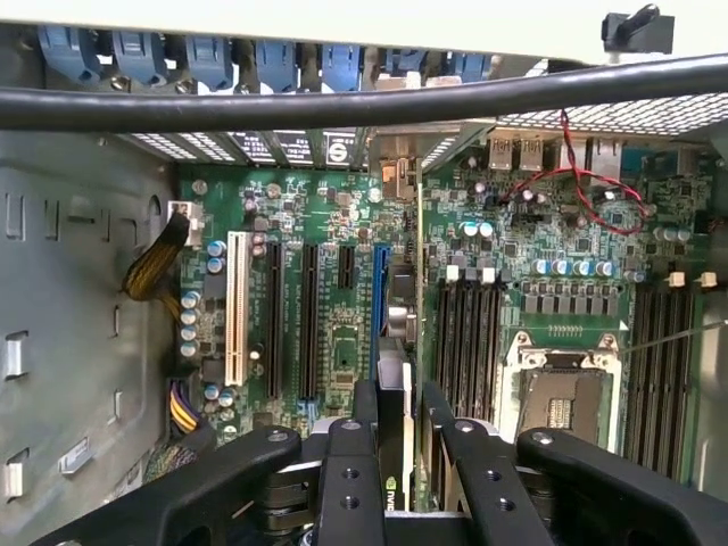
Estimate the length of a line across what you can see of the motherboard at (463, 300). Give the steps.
Real size ~ 31.4 cm
Edges: (180, 283), (695, 315)
Apparent size = sqrt((695 - 180)**2 + (315 - 283)**2) = 516 px
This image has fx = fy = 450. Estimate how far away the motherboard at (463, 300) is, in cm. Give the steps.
Depth = focal length * real size / apparent size = 450 * 31.4 / 516 = 27.4 cm
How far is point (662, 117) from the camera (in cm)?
20.2
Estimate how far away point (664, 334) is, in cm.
27.7
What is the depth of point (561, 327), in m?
0.274
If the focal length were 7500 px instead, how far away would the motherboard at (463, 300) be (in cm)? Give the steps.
Depth = focal length * real size / apparent size = 7500 * 31.4 / 516 = 456.4 cm
